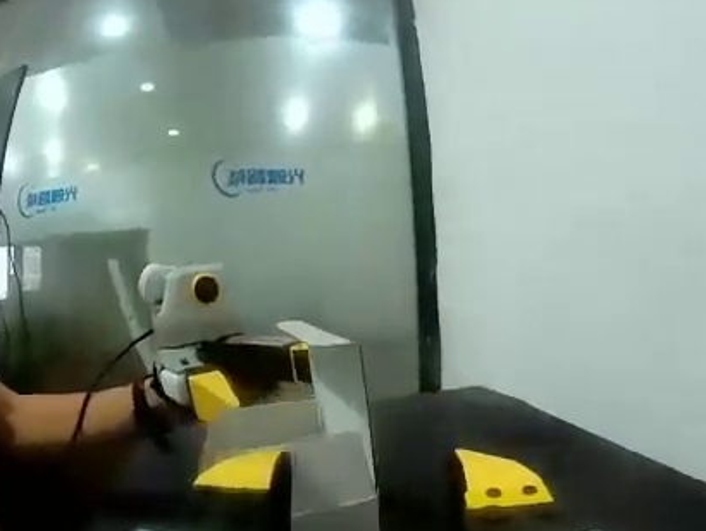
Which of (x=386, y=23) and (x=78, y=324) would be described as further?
(x=386, y=23)

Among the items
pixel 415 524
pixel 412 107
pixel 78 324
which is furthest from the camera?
pixel 412 107

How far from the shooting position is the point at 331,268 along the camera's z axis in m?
0.958

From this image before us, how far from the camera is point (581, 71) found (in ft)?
1.411

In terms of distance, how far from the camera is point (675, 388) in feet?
0.977

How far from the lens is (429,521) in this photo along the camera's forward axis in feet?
0.995

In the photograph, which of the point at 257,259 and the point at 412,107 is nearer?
the point at 257,259

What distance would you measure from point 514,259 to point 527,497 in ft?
2.125

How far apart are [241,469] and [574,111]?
0.615m

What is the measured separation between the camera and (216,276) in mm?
285

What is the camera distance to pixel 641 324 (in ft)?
1.200

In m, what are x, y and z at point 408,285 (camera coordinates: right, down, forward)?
(0.156, 0.055, 1.008)

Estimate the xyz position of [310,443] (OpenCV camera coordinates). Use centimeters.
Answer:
(-1.6, 6.5, 12.1)

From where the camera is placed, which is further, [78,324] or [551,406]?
[78,324]

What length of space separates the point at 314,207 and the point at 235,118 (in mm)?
337

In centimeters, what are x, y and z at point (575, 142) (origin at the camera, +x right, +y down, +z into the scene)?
(34.6, -20.0, 47.1)

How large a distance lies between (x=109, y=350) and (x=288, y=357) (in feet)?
2.830

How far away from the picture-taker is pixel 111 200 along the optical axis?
2.698ft

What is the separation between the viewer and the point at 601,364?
43.3 cm

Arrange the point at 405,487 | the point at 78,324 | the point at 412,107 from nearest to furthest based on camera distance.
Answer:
1. the point at 405,487
2. the point at 78,324
3. the point at 412,107

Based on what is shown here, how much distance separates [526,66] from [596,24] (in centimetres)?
19.0

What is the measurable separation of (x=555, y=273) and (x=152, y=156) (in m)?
0.984

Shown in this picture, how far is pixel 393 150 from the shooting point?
1.000 m
